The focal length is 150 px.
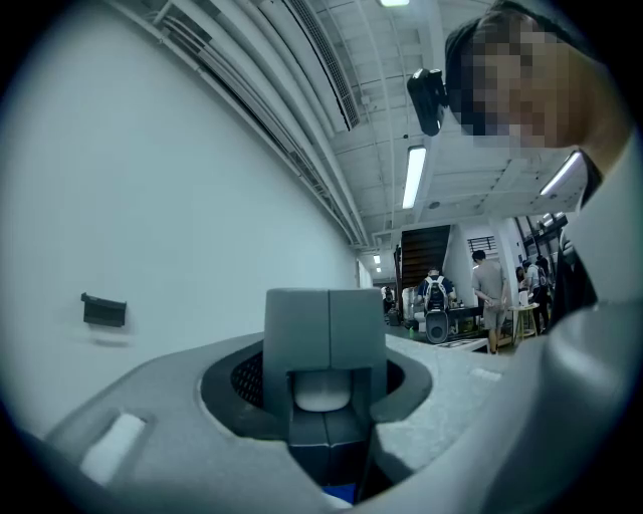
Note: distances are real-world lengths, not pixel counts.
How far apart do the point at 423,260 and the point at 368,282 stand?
1.739 m

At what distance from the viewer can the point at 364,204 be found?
2.692m

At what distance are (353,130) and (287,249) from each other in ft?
4.945

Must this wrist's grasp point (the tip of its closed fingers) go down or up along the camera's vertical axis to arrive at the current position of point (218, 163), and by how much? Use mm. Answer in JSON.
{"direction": "up", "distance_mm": 652}

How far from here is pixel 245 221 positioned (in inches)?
39.62

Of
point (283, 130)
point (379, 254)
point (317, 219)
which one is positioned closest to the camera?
point (283, 130)

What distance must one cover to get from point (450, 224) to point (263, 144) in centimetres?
376.8

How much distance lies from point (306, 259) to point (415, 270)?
3.765 m

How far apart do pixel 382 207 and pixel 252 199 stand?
97.25 inches

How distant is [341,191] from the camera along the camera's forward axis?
2.123 meters

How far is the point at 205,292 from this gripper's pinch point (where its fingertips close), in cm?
82.9

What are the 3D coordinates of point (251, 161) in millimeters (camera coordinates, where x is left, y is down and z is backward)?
(541, -772, -1095)

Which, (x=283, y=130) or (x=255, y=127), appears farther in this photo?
(x=283, y=130)

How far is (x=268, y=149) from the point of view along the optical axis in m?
1.307

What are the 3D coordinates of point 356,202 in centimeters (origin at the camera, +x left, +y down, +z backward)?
(-71.9, -93.8, -264.6)

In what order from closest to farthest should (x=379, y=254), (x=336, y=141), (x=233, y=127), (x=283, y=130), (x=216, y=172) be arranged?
(x=216, y=172), (x=233, y=127), (x=283, y=130), (x=336, y=141), (x=379, y=254)

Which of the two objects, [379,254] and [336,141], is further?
[379,254]

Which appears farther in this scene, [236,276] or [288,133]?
[288,133]

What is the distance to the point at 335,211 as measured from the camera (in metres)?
2.478

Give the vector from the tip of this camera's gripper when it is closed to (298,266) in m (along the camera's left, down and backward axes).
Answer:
(0.195, 0.084, -1.464)

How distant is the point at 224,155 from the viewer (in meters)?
0.854

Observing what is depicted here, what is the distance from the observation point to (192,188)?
0.657 meters

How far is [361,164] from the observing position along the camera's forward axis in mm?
1853

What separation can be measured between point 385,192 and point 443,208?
149.0cm

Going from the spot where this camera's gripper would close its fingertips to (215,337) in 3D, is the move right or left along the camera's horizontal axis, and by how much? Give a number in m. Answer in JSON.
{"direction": "left", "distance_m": 0.551}

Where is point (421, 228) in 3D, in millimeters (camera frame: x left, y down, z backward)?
(-2375, -571, -3026)

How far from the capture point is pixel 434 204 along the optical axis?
2016 mm
